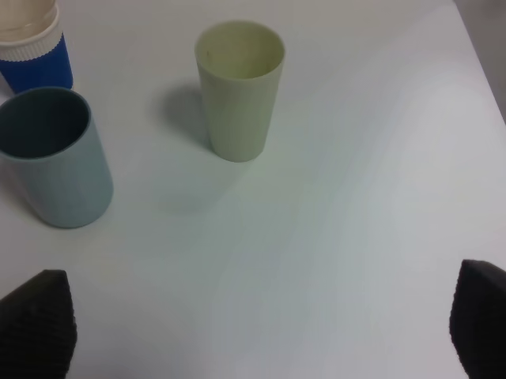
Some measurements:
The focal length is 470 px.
Input: Forward gap along the approach axis between gripper tips and the pale green cup at (x=239, y=54)? Report lengths in inches. Just the number.
Output: 13
Input: Work out how much the end effector should move sideways and vertically to point at the pale green cup at (x=239, y=54). Report lengths in inches. Just the number. Positive means right and down.
Output: -1, -1
Input: gripper to the teal cup at (x=60, y=128): go left or go right?
Output: left
Input: From the tips of the fingers, how far forward along the approach axis is the teal cup at (x=60, y=128)? Report lengths in inches. Just the number.
Output: 11
